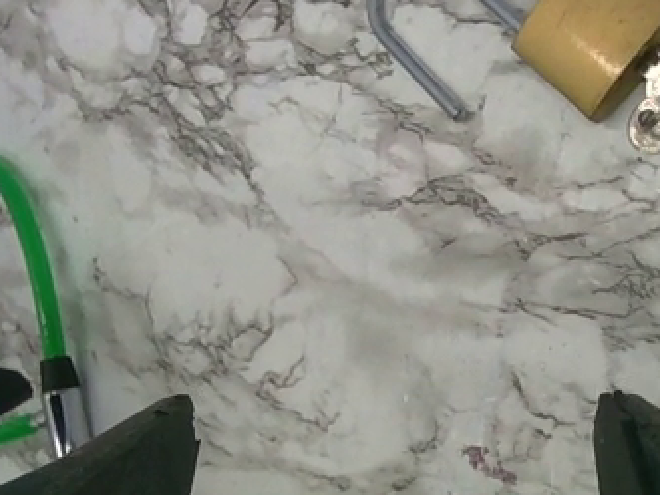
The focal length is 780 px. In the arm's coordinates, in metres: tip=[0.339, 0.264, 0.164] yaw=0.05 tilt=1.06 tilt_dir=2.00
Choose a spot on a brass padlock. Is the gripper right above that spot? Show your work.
Brass padlock: pixel (619, 2)
Spot straight below the gripper: (650, 389)
Offset right in the picture ≈ 0.003 m
Offset up in the picture ≈ 0.130 m
Picture right, in the arm's axes = (cos(yaw), sin(yaw)) = (cos(0.05), sin(0.05)) = (0.999, 0.050)
Picture up, in the arm's axes = (-sin(yaw), cos(yaw)) = (-0.050, 0.999)
Move = offset right × picture right + offset up × picture up = 0.003 × (0.999, 0.050) + 0.130 × (-0.050, 0.999) = (-0.004, 0.130) m
Target = tip + move = (0.339, 0.264) + (-0.004, 0.130) = (0.335, 0.394) m
Length of the move = √((-0.004)² + 0.130²) = 0.130 m
Lined up (within 0.02 m)? 0.130 ≥ 0.02, so no
